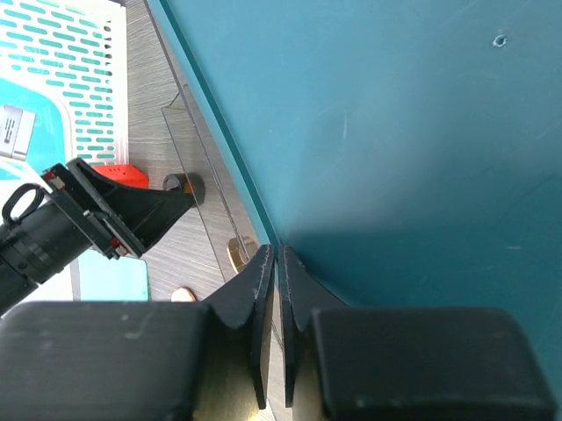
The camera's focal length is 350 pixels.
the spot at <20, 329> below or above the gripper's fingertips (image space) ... Below.
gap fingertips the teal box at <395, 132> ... 3 in.
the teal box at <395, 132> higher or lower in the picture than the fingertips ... Higher.
